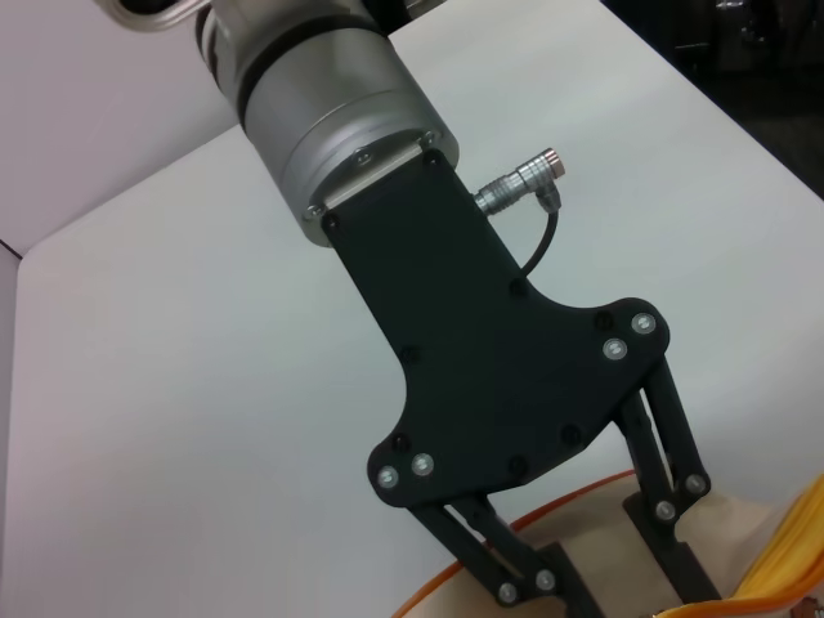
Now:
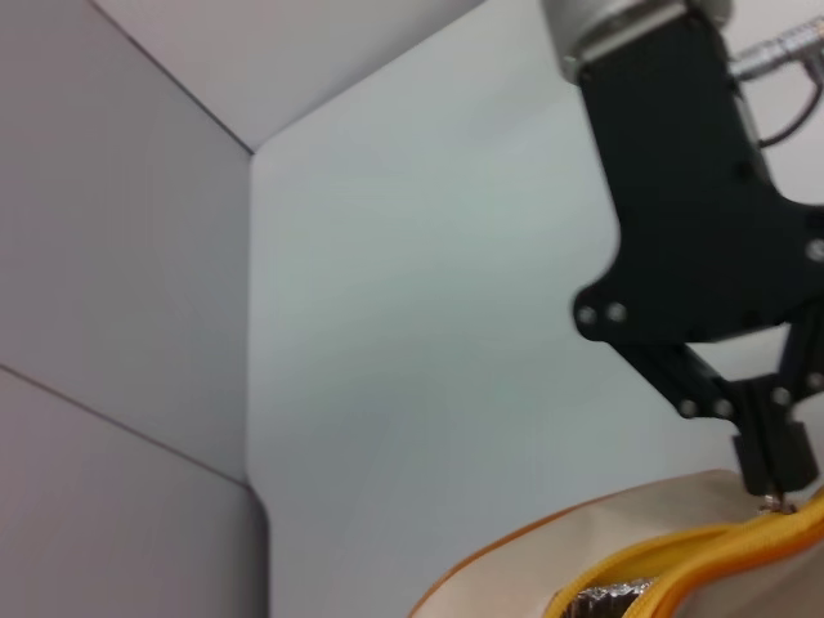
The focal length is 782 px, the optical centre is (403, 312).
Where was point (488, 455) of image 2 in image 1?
[271, 570]
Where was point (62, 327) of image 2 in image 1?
out of view
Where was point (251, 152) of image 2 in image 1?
[19, 256]
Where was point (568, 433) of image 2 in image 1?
[351, 537]
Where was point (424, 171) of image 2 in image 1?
[204, 274]
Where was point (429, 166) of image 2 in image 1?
[209, 268]
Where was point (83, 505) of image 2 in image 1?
out of view
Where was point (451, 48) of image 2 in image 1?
[230, 152]
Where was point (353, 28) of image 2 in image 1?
[127, 132]
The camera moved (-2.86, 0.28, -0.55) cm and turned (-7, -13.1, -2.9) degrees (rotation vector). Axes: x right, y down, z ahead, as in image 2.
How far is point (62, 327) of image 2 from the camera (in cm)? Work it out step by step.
Same point in image 1: out of view, so can't triangulate
Depth by eye: about 51.7 cm
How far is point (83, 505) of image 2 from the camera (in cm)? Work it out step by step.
Same point in image 1: out of view, so can't triangulate
Depth by eye: about 46.9 cm
